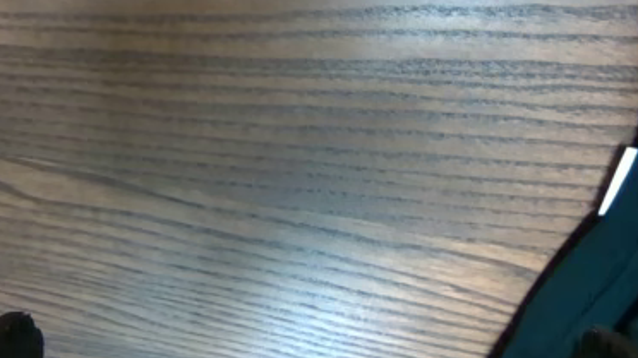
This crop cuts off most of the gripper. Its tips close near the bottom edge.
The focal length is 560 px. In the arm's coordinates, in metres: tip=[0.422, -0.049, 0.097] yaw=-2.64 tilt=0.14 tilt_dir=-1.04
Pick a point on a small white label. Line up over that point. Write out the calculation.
Small white label: at (633, 149)
Where the gripper would land: (308, 154)
Offset right in the image ≈ 0.112 m
Offset up in the image ≈ 0.003 m
Image right, in the arm's axes = (cos(yaw), sin(yaw)) = (cos(-2.64), sin(-2.64)) = (-0.877, -0.481)
Image up, in the arm's axes = (-sin(yaw), cos(yaw)) = (0.481, -0.877)
Move = offset right × image right + offset up × image up = 0.112 × (-0.877, -0.481) + 0.003 × (0.481, -0.877) = (-0.097, -0.057) m
Goal = tip + move = (0.422, -0.049) + (-0.097, -0.057) = (0.325, -0.106) m
Distance to move = √((-0.097)² + (-0.057)²) = 0.113 m
Lined up before moving (within 0.02 m)? 0.113 ≥ 0.02, so no
